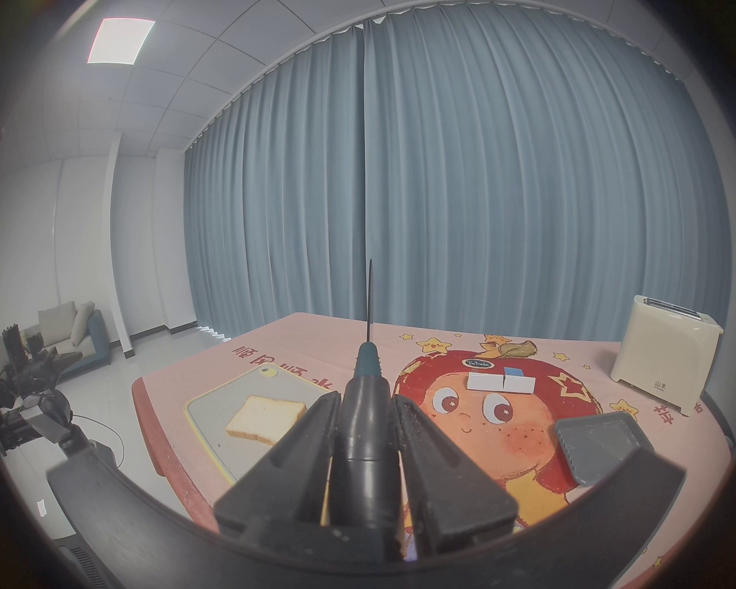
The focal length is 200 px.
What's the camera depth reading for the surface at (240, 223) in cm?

Approx. 156.4 cm

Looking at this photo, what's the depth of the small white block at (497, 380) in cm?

Approx. 27.8 cm

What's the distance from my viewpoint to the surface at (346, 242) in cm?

Approx. 114.1 cm

